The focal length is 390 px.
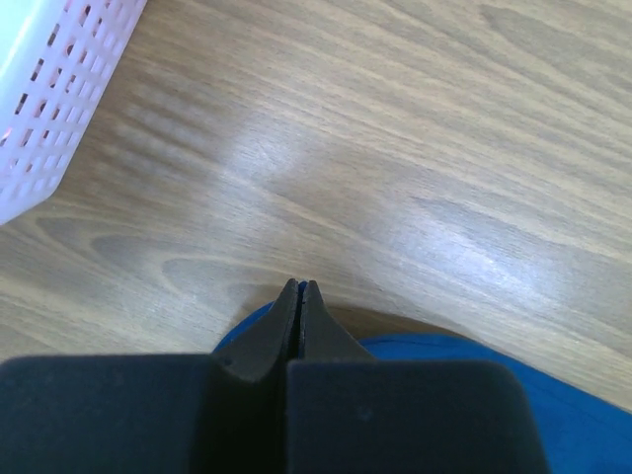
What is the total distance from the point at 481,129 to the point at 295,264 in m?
0.11

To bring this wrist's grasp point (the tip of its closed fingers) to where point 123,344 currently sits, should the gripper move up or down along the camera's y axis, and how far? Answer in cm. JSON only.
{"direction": "down", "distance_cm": 3.3}

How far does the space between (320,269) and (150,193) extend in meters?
0.09

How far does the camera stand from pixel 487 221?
19.3 cm

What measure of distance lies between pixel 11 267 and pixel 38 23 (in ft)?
0.45

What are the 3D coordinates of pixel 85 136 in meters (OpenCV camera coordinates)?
(-0.110, -0.050, 0.181)

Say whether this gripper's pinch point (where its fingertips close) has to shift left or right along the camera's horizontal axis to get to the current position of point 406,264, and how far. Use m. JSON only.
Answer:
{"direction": "right", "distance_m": 0.050}

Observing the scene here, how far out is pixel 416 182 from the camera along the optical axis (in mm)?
189

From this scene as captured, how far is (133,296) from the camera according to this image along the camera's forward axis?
191mm

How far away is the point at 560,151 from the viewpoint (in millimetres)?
190

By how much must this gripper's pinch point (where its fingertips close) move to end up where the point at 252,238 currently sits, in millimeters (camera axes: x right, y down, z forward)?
(-26, -20, 40)

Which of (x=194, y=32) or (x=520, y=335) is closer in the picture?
(x=194, y=32)

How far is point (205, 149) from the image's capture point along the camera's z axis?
0.601 ft

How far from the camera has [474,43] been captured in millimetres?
182

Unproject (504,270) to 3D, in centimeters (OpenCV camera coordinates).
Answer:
(9.5, 1.4, 19.6)

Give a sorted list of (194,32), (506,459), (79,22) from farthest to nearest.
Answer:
(194,32) > (79,22) > (506,459)

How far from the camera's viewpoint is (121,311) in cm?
19.2

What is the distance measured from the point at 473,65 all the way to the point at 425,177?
5.7 cm

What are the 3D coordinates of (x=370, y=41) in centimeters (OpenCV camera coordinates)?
(2.4, -9.4, 18.0)

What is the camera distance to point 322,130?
0.18 meters

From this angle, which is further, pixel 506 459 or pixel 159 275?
pixel 159 275

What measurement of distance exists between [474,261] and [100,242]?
0.19 m

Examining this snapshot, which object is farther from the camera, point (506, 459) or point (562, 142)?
point (562, 142)

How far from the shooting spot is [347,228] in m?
0.19

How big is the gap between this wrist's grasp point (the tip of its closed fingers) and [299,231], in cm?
4.7

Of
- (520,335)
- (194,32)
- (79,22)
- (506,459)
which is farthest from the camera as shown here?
(520,335)

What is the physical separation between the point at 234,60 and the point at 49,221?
0.386 feet
